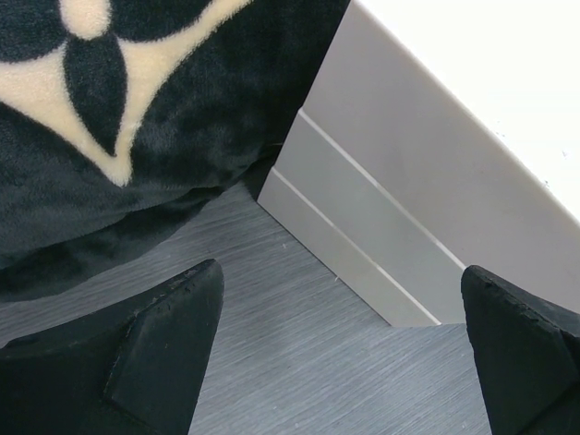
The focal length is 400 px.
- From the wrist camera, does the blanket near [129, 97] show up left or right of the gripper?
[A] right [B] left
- [B] left
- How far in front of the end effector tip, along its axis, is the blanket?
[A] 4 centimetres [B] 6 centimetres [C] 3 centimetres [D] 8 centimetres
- [D] 8 centimetres
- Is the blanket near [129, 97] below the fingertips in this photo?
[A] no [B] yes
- [A] no
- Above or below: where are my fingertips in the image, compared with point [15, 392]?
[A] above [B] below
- [A] above
